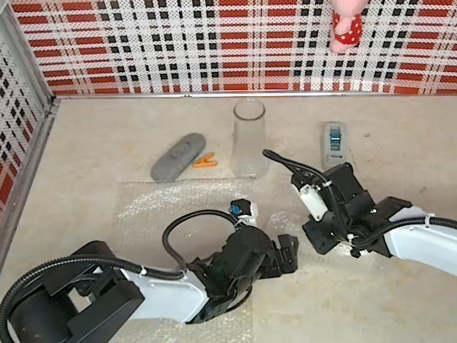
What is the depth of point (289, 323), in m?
0.862
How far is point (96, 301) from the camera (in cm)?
51.6
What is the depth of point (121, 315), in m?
0.472
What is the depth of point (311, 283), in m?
0.905
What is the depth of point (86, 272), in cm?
49.5
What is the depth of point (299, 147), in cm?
114.0
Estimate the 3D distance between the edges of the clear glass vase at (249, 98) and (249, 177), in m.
0.212
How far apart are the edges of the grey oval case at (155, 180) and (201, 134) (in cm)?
16.3
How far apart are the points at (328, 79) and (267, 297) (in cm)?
64.2
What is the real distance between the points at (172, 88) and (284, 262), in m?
0.652
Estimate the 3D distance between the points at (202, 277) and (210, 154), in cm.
46.0
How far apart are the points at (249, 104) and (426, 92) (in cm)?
58.3
